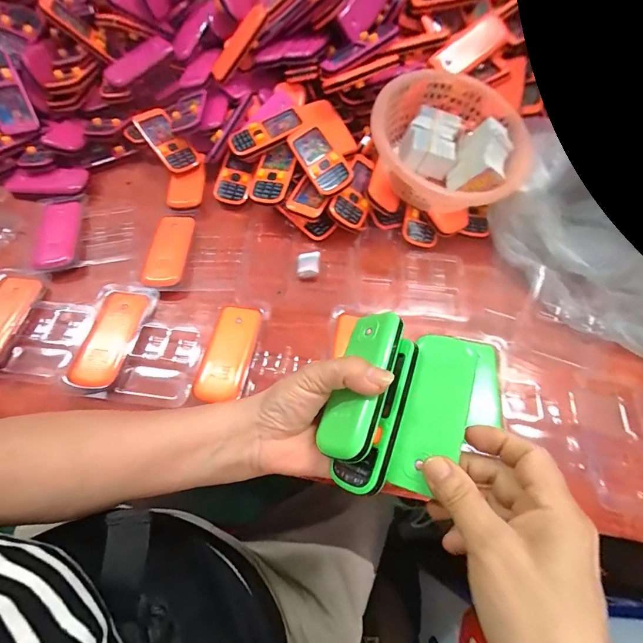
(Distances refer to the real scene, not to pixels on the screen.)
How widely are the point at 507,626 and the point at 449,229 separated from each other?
0.361m

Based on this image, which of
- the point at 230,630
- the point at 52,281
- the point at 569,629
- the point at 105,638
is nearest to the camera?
the point at 569,629

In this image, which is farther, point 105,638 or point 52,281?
point 52,281

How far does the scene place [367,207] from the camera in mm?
404

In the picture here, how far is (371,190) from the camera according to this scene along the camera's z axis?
0.399 m

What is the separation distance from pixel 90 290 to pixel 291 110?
12.81 inches

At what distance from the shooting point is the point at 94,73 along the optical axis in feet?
1.536

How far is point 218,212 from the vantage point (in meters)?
0.436

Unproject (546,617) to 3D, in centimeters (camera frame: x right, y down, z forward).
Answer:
(9.4, 12.3, 14.2)

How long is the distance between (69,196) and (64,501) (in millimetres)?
382

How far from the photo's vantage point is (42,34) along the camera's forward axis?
1.411 ft

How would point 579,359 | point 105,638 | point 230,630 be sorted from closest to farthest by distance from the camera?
1. point 105,638
2. point 230,630
3. point 579,359

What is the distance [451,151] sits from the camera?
0.386 meters

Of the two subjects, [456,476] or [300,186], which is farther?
[300,186]

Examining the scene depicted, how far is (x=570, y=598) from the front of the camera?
5.67 inches

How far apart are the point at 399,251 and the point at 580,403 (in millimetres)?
242

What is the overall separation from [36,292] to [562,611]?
0.504 meters

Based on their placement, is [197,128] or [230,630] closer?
[230,630]

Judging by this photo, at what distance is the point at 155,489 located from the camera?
0.236m

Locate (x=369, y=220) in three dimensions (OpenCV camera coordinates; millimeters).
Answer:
(59, -123, 414)

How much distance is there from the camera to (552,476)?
0.604ft

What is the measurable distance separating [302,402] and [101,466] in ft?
0.452

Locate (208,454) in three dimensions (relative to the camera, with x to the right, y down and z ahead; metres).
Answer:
(-0.076, 0.089, 0.230)
